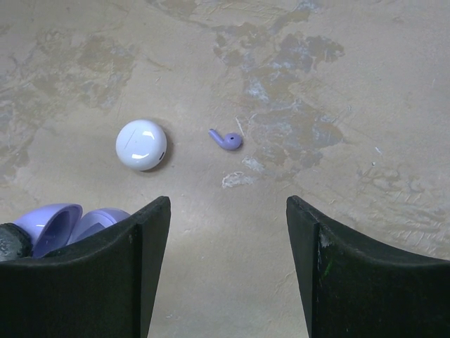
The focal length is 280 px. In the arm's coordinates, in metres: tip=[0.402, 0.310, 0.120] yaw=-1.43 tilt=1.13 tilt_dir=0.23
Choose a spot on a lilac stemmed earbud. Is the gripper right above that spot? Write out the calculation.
Lilac stemmed earbud: pixel (232, 141)
Going straight down, the gripper lands at: (252, 215)
Offset right in the image ≈ -0.015 m
Offset up in the image ≈ 0.067 m
Image right, in the arm's axes = (cos(yaw), sin(yaw)) = (cos(-1.43), sin(-1.43)) = (0.140, -0.990)
Image up, in the arm's axes = (-sin(yaw), cos(yaw)) = (0.990, 0.140)
Move = offset right × image right + offset up × image up = -0.015 × (0.140, -0.990) + 0.067 × (0.990, 0.140) = (0.064, 0.024) m
Target = tip + move = (0.402, 0.310) + (0.064, 0.024) = (0.466, 0.334) m
Length of the move = √(0.064² + 0.024²) = 0.068 m
Lined up (within 0.02 m)? 0.068 ≥ 0.02, so no
